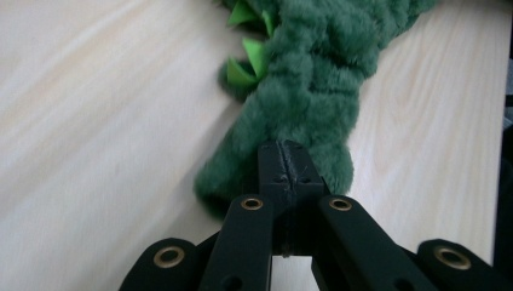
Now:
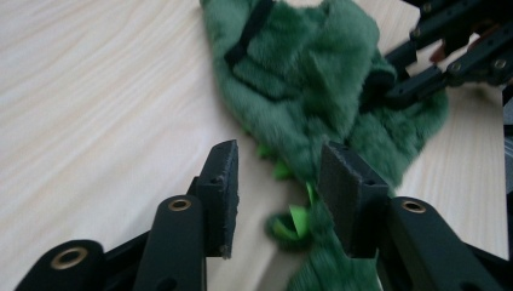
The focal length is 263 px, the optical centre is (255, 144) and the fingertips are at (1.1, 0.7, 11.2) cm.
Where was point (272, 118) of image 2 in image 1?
out of view
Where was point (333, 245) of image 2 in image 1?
[288, 71]
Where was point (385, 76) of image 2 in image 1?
out of view
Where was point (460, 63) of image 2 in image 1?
out of view
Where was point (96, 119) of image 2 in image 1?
out of view
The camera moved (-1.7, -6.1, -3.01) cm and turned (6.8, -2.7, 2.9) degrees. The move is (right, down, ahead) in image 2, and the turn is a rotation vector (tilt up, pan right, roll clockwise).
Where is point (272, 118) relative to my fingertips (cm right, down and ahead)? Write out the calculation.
Same point in image 1: out of view, so can't triangulate
Depth by eye ≈ 18.1 cm
Right of the camera = (x − centre x) × depth / focal length = (272 − 255) × 18.1 / 263 = 1.2 cm
Down from the camera = (y − centre y) × depth / focal length = (118 − 144) × 18.1 / 263 = -1.8 cm
Offset = (right, down, depth) − fingertips = (1.2, -1.8, 18.1) − (1.1, 0.7, 11.2) = (0.1, -2.5, 6.9) cm
Between the fingers? no
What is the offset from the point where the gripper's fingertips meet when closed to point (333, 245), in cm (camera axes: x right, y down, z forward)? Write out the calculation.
Same point in image 1: (288, 71)
Lens distortion: small
With the camera's turn undone = (288, 71) rotated by (-6.8, 2.7, -2.9) degrees = (297, 101)
Shift in y = 101 − 245 = -144 px
Pixels from centre = 101 − 144 = -43 px
Depth = (focal length × move down − pixels from centre × move ahead) / shift = (263 × (-6.1) − (-43) × (-3.01)) / (-144) = (-1604.3 − 129.43) / (-144) = -1733.73 / (-144) = 12.0 cm
Right of the camera = (x − centre x) × depth / focal length = (333 − 255) × 12.0 / 263 = 3.6 cm
Down from the camera = (y − centre y) × depth / focal length = (245 − 144) × 12.0 / 263 = 4.6 cm
Offset = (right, down, depth) − fingertips = (3.6, 4.6, 12.0) − (1.1, 0.7, 11.2) = (2.5, 3.9, 0.8) cm
Between the fingers? no
